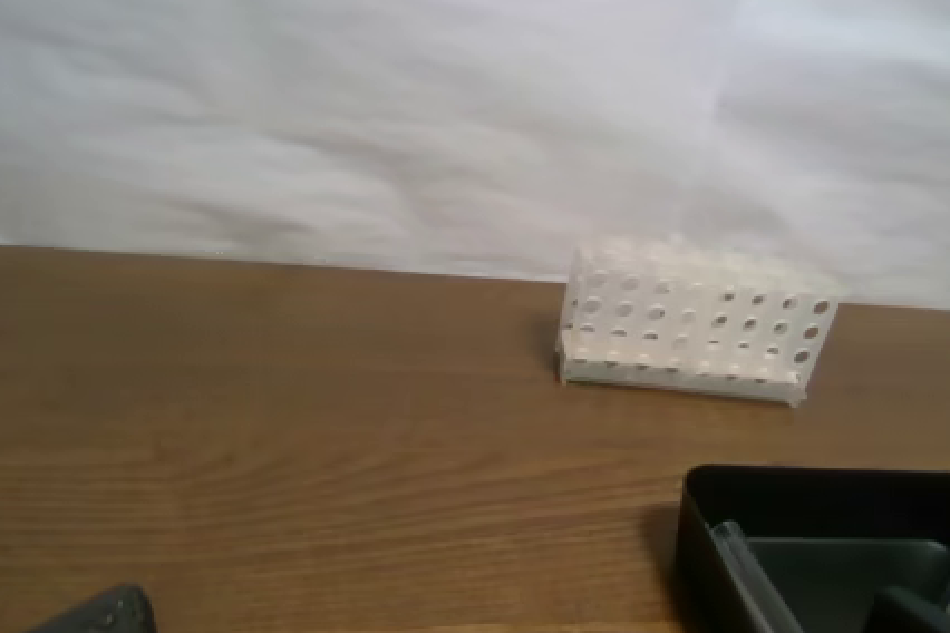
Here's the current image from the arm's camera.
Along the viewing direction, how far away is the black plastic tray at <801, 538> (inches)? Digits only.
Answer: 15.3
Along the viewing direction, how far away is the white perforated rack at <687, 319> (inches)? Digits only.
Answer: 19.2
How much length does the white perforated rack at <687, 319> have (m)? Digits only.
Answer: 0.185
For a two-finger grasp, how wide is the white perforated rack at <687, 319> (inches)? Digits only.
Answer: 3.7
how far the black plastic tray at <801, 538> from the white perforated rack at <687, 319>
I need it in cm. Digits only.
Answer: 16.3
